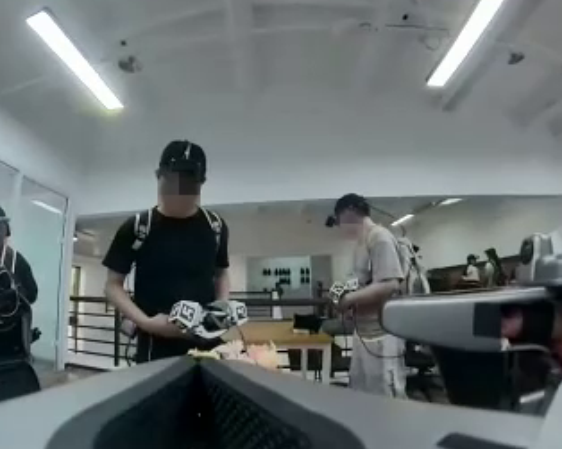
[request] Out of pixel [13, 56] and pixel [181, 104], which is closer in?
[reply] Pixel [13, 56].
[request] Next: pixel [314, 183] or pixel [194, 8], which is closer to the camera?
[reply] Pixel [194, 8].
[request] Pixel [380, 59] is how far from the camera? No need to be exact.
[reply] 3.2m.
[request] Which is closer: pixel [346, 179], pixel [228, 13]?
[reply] Pixel [228, 13].
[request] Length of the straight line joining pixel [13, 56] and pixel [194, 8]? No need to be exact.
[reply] 2.0m.
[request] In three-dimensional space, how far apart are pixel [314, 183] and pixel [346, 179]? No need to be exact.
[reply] 0.4m.
